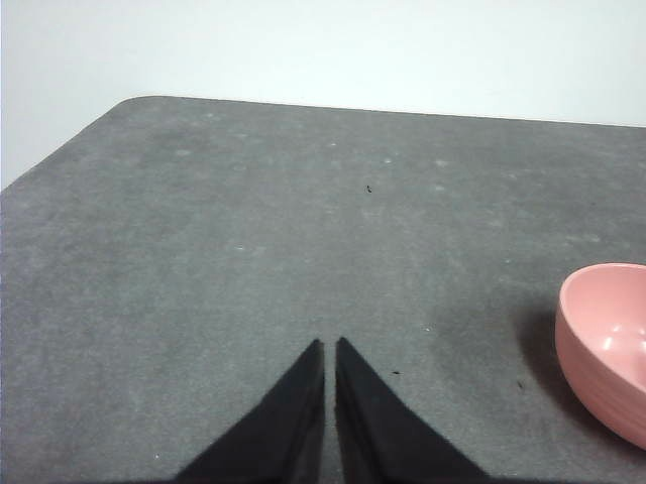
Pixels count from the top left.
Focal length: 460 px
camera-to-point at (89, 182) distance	455 millimetres.
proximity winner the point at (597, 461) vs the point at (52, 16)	The point at (597, 461).
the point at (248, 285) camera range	335 millimetres.
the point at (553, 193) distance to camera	501 millimetres.
